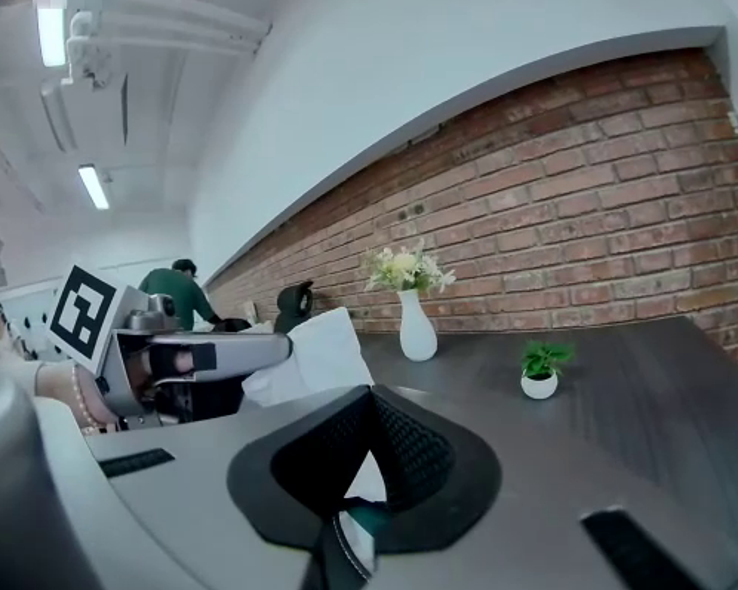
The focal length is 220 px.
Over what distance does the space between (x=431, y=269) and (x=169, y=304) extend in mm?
532

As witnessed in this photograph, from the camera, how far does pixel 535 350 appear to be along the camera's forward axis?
0.327 m

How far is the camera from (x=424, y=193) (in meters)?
0.694

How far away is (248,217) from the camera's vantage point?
138.1cm

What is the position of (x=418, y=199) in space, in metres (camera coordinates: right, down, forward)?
(0.172, -0.330, 0.715)

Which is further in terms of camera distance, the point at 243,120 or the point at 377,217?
the point at 243,120

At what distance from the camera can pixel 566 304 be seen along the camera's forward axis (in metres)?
0.487

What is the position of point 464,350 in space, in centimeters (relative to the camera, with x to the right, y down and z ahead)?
(26.8, 16.0, 59.4)

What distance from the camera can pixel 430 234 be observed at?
0.718 meters

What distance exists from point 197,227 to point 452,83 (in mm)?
3679

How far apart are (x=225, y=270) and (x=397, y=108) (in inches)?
108.27

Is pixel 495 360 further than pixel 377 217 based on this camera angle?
No

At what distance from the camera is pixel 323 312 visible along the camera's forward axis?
1.229m

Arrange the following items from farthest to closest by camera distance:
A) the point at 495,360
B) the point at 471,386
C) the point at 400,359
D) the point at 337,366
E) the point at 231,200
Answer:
1. the point at 231,200
2. the point at 400,359
3. the point at 495,360
4. the point at 471,386
5. the point at 337,366

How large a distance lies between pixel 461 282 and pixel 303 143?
89.3 centimetres

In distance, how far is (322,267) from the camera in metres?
1.152

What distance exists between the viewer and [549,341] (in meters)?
0.474

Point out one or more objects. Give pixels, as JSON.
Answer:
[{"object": "person", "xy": [183, 286]}]
